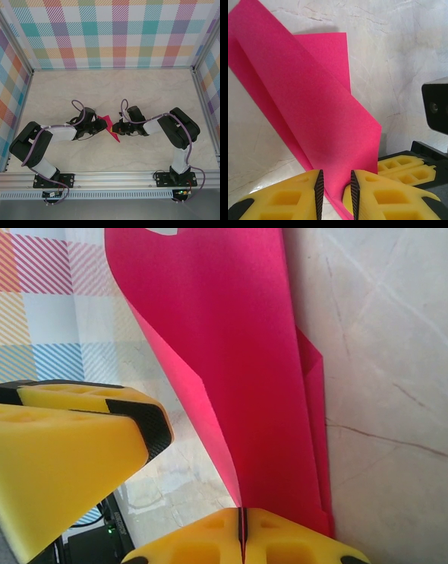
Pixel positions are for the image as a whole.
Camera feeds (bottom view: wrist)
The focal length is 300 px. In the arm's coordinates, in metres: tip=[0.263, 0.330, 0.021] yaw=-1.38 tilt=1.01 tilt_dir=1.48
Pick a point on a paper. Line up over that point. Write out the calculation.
Paper: at (242, 365)
Spot straight below the gripper: (271, 513)
Gap right in the image ~ -0.001 m
Gap up in the image ~ 0.048 m
Image right, in the arm's axes = (cos(yaw), sin(yaw)) = (cos(-1.38), sin(-1.38)) = (0.190, -0.982)
Image up, in the arm's axes = (-sin(yaw), cos(yaw)) = (0.982, 0.190)
Move = gap right * image right + gap up * image up = -0.001 * (0.190, -0.982) + 0.048 * (0.982, 0.190) = (0.047, 0.010) m
New position = tip + move = (0.263, 0.330) + (0.047, 0.010) = (0.310, 0.340) m
Distance to move = sqrt(0.047**2 + 0.010**2) = 0.048 m
Already lined up (within 0.02 m)? 0.048 >= 0.02, so no
